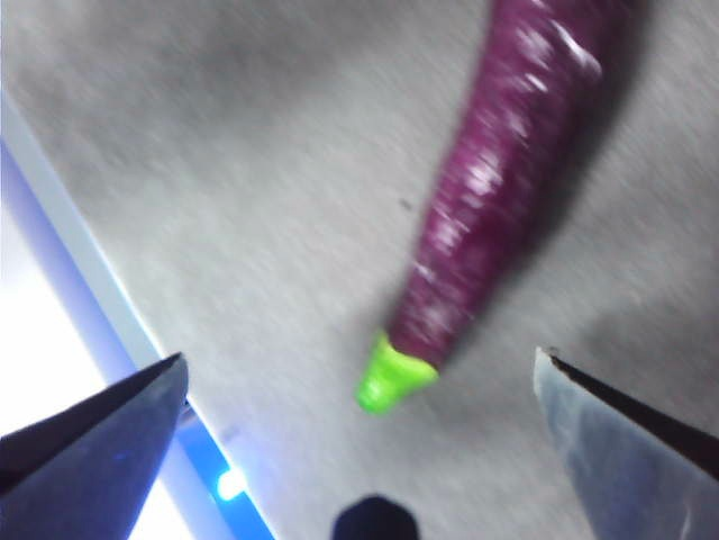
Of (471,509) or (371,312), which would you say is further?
(371,312)

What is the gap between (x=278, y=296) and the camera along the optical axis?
19.4 cm

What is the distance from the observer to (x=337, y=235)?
0.622 ft

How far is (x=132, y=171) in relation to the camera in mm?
211

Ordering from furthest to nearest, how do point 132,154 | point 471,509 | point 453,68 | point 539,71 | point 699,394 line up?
point 132,154 > point 453,68 > point 699,394 > point 539,71 > point 471,509

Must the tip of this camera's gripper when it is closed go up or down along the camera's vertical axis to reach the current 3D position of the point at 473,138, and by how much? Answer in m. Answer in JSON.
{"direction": "up", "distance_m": 0.063}

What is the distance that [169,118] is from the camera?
20.8 cm

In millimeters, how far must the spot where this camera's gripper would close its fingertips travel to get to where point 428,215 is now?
51

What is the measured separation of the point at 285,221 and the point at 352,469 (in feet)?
0.314

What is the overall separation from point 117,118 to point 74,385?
0.113 m

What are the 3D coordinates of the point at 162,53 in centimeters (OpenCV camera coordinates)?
(-8.5, -8.8, 20.9)

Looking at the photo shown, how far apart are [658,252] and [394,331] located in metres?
0.089

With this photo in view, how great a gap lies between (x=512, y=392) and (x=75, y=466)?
141 millimetres

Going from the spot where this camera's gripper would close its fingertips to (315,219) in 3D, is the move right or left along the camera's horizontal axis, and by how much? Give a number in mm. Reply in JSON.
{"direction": "left", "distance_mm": 20}

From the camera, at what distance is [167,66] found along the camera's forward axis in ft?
0.684

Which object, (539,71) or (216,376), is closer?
(539,71)

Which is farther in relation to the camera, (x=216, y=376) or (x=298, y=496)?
(x=216, y=376)

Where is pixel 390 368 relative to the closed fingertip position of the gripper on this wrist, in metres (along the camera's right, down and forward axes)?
(0.007, 0.007, 0.029)

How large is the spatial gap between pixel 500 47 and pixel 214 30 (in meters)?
0.121

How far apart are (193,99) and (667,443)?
0.649 feet

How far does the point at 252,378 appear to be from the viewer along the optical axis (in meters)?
0.195

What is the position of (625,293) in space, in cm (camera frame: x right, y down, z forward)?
(8.4, 0.8, 16.6)

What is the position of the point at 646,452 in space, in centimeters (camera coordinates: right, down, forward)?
(4.1, 2.7, 7.5)

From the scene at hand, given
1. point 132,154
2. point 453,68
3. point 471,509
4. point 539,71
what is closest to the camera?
point 471,509

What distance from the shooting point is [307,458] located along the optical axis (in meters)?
0.105

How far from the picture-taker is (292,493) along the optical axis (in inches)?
3.70

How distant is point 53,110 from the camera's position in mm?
221
